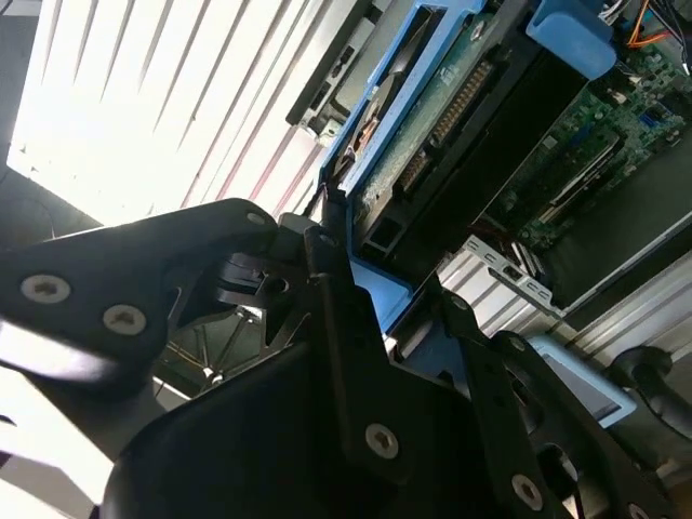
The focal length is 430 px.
Looking from the camera, how much further away is the point at x=70, y=228 than the point at x=491, y=469? No need to be exact.

164 cm

From the viewpoint of this shot, is the point at x=471, y=30 under 6 cm away? Return a boolean.

false

Of the two, the point at x=562, y=42 and the point at x=241, y=440, which is closest to the camera?

the point at x=241, y=440

From this vantage point, how far off is the point at x=400, y=437? No need to be exact.

7 cm

